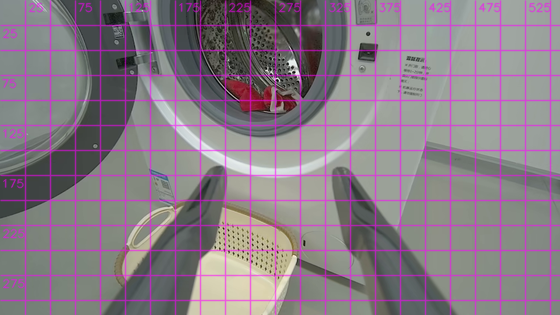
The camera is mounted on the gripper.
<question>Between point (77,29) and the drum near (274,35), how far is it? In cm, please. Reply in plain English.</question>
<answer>Estimated: 48.6cm.</answer>
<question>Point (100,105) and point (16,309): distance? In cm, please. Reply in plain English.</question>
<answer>I get 44.1cm.</answer>
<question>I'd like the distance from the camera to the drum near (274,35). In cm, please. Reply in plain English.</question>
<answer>Estimated at 73.4cm.</answer>
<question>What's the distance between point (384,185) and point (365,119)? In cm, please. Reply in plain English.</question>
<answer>10.1cm or so.</answer>
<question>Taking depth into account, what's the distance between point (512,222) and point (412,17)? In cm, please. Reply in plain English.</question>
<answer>approx 73.2cm</answer>
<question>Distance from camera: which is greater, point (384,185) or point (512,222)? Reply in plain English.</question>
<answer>That would be point (512,222).</answer>
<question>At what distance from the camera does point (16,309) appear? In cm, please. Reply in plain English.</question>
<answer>48.6cm or so.</answer>
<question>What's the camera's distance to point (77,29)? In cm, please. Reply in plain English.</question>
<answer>About 36.3cm from the camera.</answer>
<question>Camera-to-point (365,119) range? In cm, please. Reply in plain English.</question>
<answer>Estimated at 37.9cm.</answer>
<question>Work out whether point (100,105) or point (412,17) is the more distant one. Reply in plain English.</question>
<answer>Point (100,105) is the farther one.</answer>
